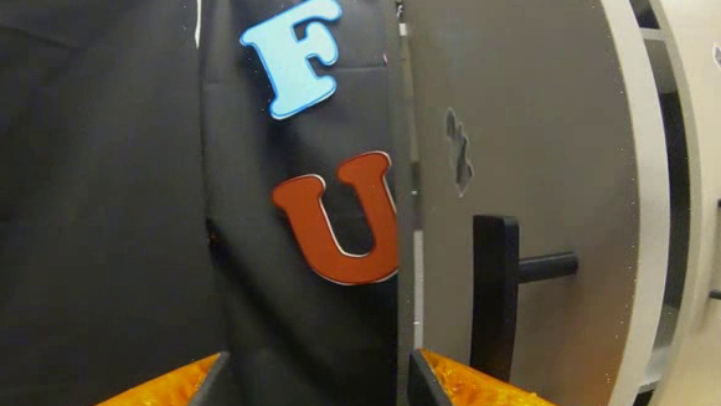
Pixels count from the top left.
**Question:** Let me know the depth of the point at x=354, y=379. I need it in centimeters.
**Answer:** 101.1

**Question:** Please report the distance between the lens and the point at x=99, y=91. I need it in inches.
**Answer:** 24.8

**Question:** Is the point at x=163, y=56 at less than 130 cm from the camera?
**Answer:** yes

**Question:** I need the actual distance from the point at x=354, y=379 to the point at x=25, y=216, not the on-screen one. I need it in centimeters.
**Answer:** 90.9

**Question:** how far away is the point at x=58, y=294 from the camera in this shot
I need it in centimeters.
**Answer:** 54.5

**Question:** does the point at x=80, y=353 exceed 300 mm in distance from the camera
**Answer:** yes

